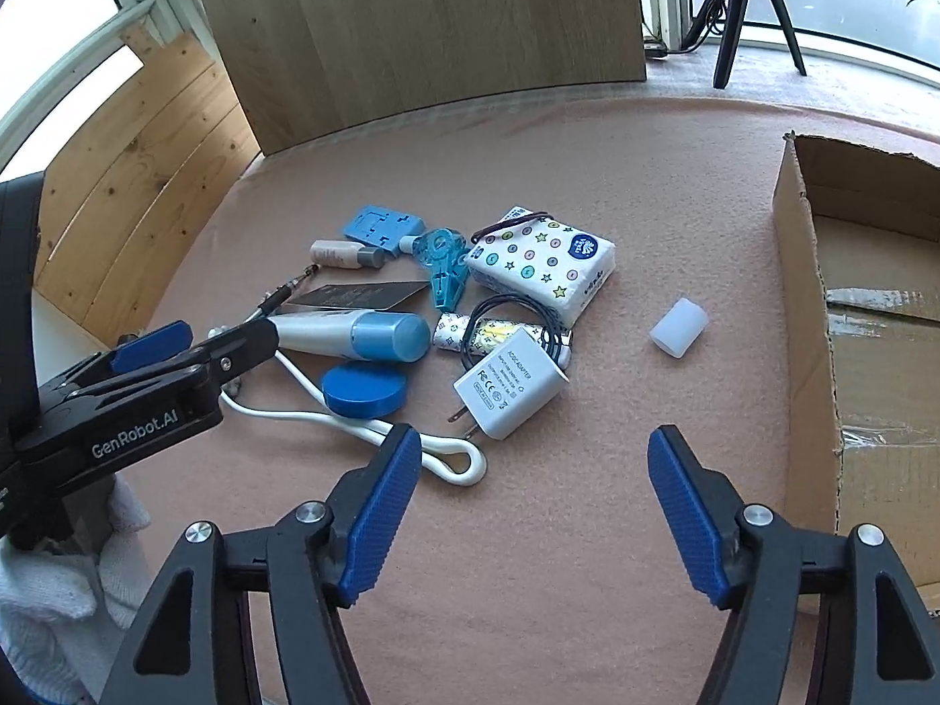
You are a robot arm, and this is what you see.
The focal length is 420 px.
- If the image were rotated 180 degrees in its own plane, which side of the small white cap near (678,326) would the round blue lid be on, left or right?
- Right
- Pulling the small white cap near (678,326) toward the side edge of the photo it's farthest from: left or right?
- Left
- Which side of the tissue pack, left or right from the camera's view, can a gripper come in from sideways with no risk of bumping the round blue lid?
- Right
